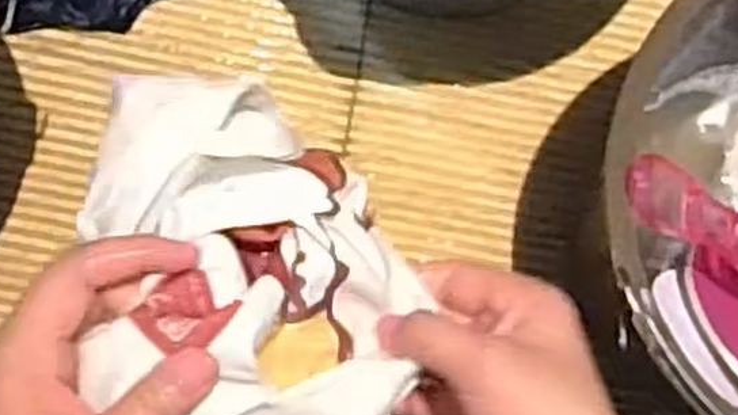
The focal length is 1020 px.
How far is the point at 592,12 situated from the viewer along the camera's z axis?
695 millimetres

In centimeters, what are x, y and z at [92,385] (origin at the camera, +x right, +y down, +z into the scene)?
(-10.0, 6.5, 36.3)

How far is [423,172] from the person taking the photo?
2.156ft

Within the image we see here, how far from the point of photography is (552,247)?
64.8cm

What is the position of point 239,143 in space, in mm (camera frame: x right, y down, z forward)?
(-61, -30, 477)

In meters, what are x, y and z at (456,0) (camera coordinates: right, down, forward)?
(0.056, -0.133, 0.676)

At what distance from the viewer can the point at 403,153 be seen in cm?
65.7

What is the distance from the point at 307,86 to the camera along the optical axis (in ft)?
2.15

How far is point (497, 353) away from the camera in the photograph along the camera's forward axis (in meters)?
0.38

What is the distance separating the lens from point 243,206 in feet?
1.28

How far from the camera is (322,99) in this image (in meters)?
0.66

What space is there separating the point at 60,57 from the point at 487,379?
37.4 centimetres

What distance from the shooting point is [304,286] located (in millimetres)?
389

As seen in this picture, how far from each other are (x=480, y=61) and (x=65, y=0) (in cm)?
26.5

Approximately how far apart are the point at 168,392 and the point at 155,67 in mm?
332

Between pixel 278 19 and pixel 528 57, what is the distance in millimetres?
165

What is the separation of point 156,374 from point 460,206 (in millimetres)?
337

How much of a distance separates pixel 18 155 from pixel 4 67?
0.178ft
